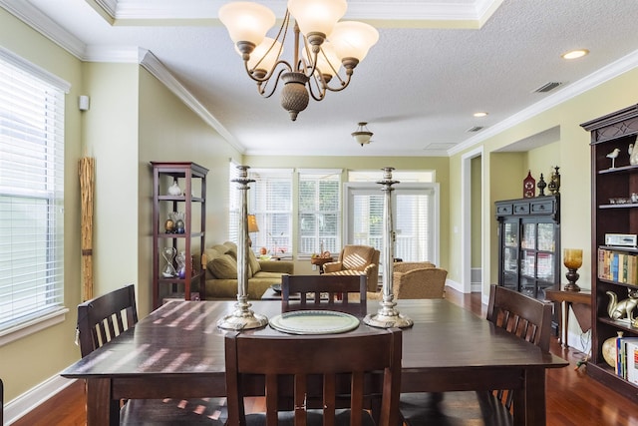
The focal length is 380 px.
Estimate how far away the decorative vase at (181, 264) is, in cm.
323.8
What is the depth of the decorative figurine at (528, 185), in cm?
483.2
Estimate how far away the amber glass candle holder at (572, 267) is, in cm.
346.3
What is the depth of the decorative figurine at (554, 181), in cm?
416.8
